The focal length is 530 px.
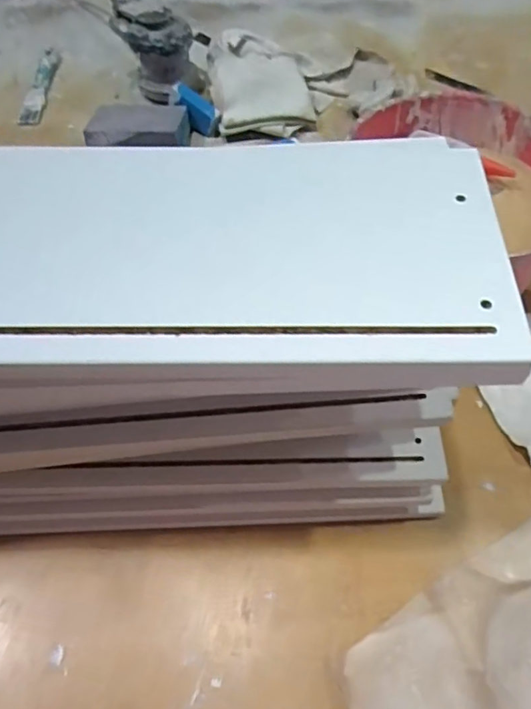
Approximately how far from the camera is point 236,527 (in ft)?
1.281

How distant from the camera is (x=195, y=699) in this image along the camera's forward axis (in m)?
0.327

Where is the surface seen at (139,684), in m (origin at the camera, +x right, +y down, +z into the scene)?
(-0.082, 0.216, 0.335)

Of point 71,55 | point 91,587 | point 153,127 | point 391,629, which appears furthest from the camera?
point 71,55

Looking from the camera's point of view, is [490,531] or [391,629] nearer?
[391,629]

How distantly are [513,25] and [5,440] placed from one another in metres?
0.859

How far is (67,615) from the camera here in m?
0.359

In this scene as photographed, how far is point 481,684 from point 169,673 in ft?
0.664

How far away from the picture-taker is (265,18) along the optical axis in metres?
0.784

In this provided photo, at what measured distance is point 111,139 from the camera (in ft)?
1.944

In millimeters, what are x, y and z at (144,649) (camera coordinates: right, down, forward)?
(-81, 198, 346)

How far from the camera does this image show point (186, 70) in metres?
0.644

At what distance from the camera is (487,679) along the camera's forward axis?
12.64 inches

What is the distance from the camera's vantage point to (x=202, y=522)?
15.31 inches

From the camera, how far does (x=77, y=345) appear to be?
222mm

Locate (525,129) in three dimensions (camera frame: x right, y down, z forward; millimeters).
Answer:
(236, -202, 487)

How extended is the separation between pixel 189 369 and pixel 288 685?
0.234 m

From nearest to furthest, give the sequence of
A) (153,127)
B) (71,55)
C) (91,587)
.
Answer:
(91,587)
(153,127)
(71,55)

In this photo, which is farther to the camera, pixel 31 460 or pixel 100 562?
pixel 100 562

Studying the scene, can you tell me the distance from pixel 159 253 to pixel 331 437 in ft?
1.026

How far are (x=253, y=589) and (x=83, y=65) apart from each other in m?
0.699

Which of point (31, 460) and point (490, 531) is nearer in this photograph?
point (31, 460)

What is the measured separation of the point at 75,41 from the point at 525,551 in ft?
2.697
